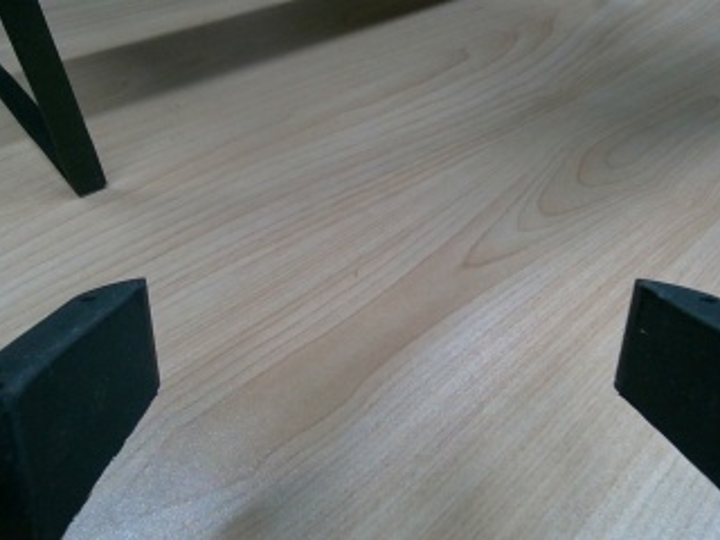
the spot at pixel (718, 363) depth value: 7.7 cm
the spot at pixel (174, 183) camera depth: 28.7 cm
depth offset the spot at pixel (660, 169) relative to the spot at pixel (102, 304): 23.0 cm
